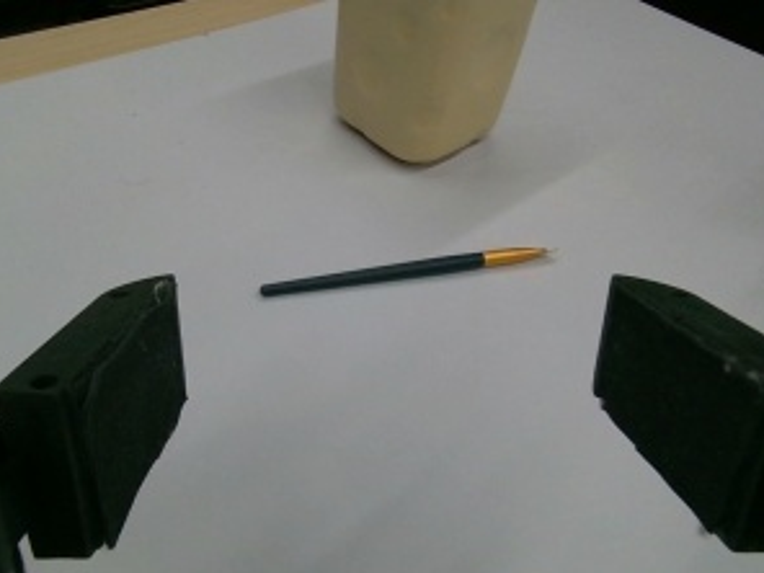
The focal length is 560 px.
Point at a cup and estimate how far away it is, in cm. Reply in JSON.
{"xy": [429, 68], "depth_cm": 27.3}
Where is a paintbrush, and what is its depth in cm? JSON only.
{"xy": [403, 272], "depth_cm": 26.5}
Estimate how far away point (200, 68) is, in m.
0.372
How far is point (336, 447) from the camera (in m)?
0.208
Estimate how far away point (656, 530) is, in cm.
20.0
